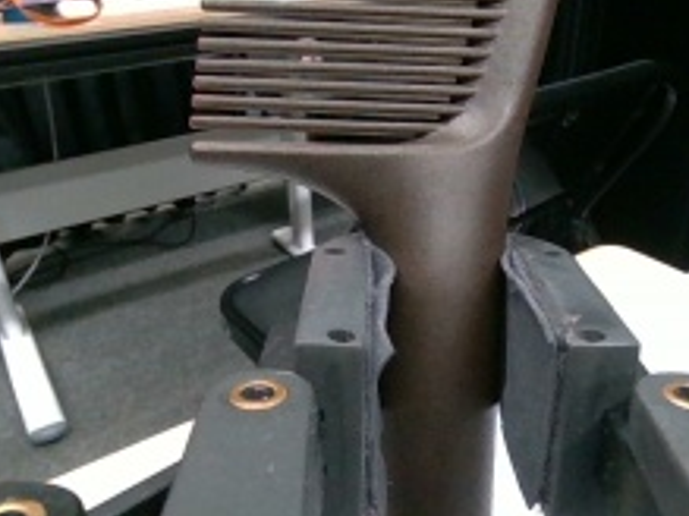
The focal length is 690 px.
Looking at this photo, what's the depth of the surface at (448, 33)?
100 millimeters
Looking at this photo, what's the depth of the surface at (464, 325)?
101 millimeters
Looking at this photo, what's the depth of the surface at (275, 39)?
102 millimeters
Looking at this photo, what's the depth of the surface at (684, 231)?
1340 millimeters
